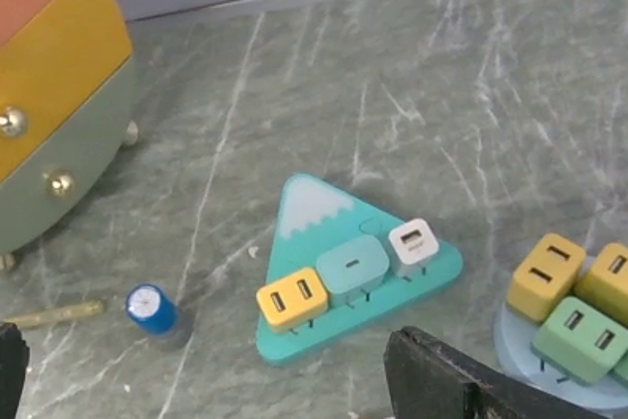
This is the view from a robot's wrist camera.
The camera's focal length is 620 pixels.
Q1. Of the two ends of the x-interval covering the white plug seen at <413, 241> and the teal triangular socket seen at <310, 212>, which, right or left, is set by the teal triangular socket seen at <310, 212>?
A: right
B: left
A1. B

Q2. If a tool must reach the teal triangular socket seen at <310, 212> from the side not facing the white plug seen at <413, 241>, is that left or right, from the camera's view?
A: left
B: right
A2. A

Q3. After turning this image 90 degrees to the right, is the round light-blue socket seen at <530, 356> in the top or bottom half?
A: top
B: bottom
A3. B

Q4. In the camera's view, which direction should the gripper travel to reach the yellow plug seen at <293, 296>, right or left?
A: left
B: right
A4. B

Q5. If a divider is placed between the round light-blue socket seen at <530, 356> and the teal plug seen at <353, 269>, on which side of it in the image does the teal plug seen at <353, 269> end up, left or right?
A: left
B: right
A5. A

